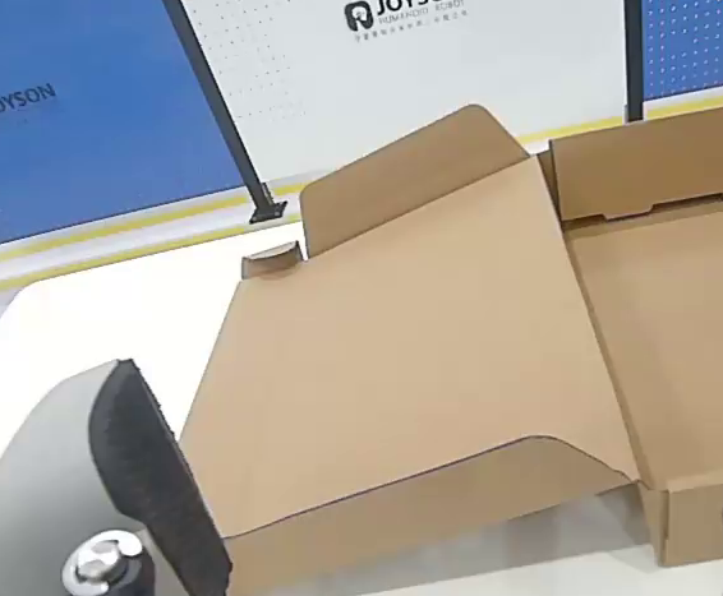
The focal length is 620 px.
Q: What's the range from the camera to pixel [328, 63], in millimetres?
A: 2360 mm
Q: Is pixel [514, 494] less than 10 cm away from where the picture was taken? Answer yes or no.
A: no
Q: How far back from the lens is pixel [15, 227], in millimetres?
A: 2919 mm
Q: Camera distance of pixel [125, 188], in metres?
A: 2.757 m
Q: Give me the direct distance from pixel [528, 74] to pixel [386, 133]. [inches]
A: 22.9 in
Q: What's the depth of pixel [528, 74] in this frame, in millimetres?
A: 2301 mm
